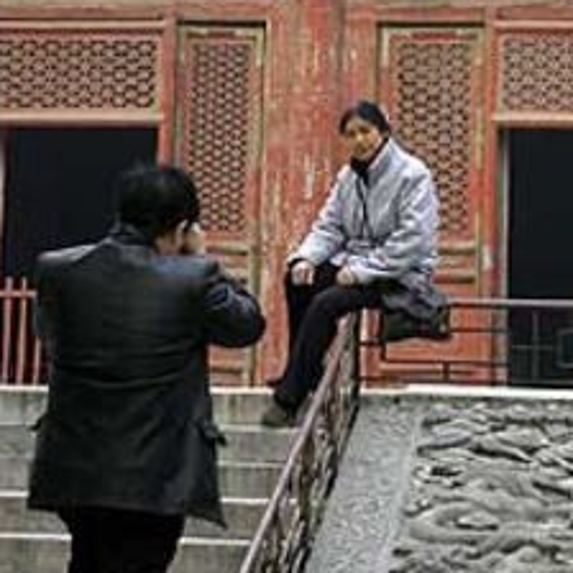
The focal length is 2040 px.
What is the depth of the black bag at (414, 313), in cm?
799.6
